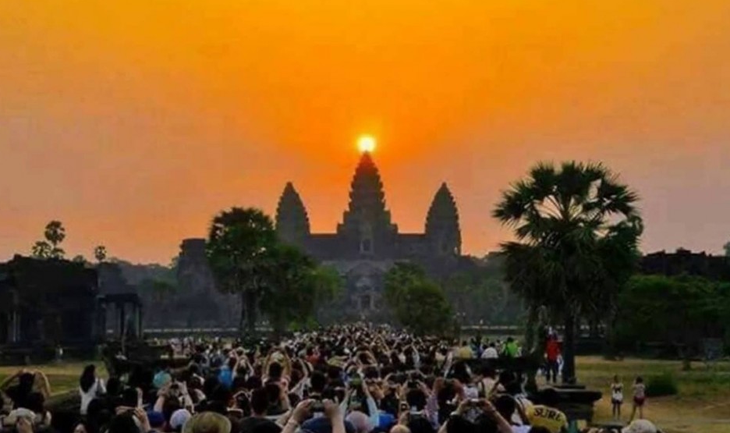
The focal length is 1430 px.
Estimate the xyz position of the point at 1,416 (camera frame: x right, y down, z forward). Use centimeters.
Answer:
(-265, 146, 1043)

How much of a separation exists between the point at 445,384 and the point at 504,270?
75.5ft

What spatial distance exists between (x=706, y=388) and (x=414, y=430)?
34778mm

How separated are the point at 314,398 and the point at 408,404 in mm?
2016

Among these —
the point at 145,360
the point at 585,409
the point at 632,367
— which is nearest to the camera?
the point at 585,409

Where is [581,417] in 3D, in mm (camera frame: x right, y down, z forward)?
(3751, 3474, 24702)

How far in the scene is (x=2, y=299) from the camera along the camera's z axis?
7973cm

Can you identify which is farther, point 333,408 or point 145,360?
point 145,360

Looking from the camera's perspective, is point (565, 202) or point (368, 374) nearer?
point (368, 374)

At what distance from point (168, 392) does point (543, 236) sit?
75.9 ft

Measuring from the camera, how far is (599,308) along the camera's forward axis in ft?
114

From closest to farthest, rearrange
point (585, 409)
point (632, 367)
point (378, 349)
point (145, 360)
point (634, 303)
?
point (585, 409)
point (378, 349)
point (145, 360)
point (632, 367)
point (634, 303)

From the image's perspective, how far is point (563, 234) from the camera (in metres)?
35.0

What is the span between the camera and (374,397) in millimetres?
13837

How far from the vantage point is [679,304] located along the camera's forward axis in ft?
232

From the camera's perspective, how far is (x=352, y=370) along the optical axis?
19.3 m

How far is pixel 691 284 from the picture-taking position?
242 ft

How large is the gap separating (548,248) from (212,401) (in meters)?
24.2

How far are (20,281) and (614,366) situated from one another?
1404 inches

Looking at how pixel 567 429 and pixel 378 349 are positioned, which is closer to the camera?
pixel 567 429

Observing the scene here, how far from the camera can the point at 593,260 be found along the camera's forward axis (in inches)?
1347

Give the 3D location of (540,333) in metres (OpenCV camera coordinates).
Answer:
(4.90, 3.26, 39.73)

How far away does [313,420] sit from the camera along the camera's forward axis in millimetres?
10323
